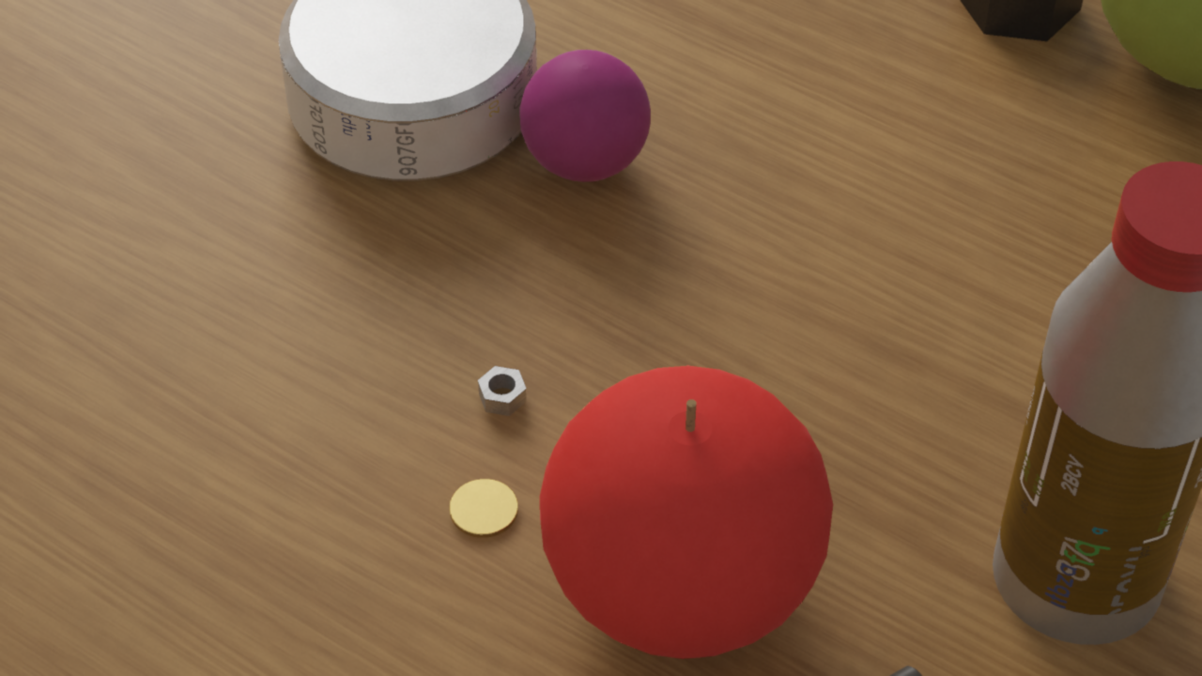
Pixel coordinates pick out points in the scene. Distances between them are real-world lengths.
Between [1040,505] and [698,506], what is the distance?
0.307 ft

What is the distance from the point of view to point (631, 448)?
55.9 centimetres

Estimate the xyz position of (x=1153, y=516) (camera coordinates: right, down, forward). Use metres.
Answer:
(0.142, 0.046, 0.559)

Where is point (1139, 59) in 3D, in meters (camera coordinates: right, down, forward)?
(0.182, -0.094, 0.735)

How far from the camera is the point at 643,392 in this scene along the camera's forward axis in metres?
0.572

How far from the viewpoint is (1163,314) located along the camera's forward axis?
1.681 feet

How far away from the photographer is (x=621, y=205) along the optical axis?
0.713m

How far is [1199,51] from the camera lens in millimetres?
709

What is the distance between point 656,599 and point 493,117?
0.212 metres

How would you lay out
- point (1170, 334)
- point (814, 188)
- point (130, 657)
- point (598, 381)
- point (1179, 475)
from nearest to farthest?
1. point (1170, 334)
2. point (1179, 475)
3. point (130, 657)
4. point (598, 381)
5. point (814, 188)

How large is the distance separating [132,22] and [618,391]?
0.287m

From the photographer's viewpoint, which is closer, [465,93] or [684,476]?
[684,476]

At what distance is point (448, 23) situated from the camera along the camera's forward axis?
71.9cm

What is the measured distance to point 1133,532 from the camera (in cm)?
56.3

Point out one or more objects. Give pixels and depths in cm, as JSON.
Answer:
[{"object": "can", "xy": [407, 82], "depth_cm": 70.0}, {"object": "bottle", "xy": [1113, 426], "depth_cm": 53.3}]

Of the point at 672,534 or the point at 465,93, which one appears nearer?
the point at 672,534

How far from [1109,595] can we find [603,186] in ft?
0.738

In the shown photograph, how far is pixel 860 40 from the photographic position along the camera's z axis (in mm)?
766
